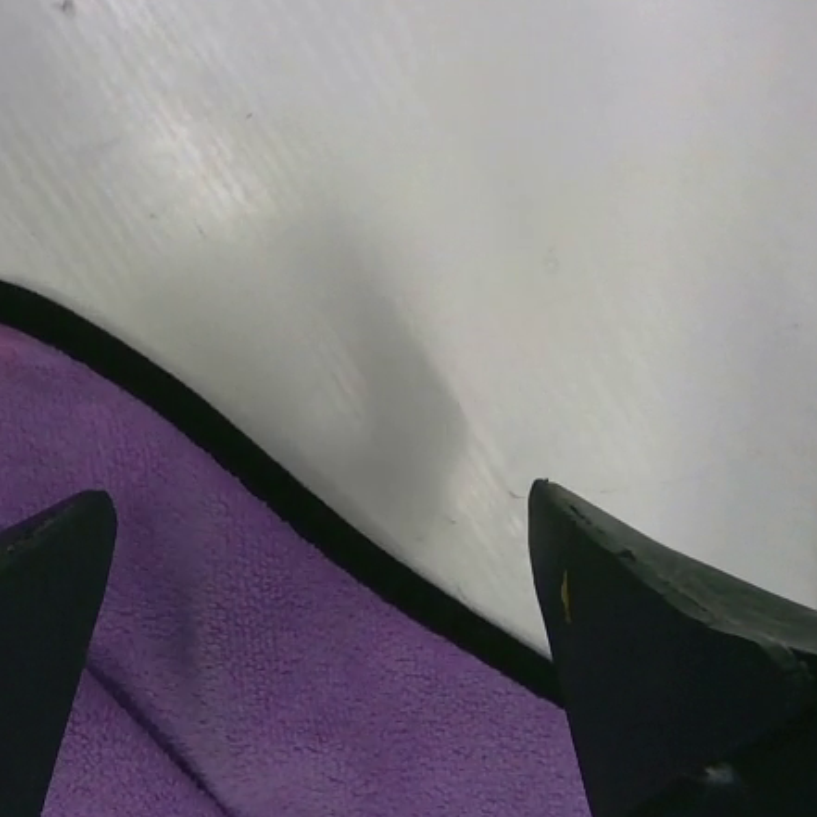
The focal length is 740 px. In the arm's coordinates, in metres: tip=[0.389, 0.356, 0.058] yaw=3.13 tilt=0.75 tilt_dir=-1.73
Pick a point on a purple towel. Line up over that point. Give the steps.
Purple towel: pixel (260, 703)
Where the gripper would land: (308, 474)
Error right in the image ≈ -0.013 m
Error up in the image ≈ -0.058 m
Image right, in the arm's axes = (cos(yaw), sin(yaw)) = (cos(3.13), sin(3.13)) = (-1.000, 0.012)
Image up, in the arm's axes = (-sin(yaw), cos(yaw)) = (-0.012, -1.000)
Move = error right · image right + error up · image up = -0.013 · (-1.000, 0.012) + (-0.058) · (-0.012, -1.000) = (0.014, 0.058) m
Target = tip + move = (0.389, 0.356) + (0.014, 0.058) = (0.403, 0.414) m
Length of the move = √(0.014² + 0.058²) = 0.060 m
Already lined up (within 0.02 m)? 0.060 ≥ 0.02, so no
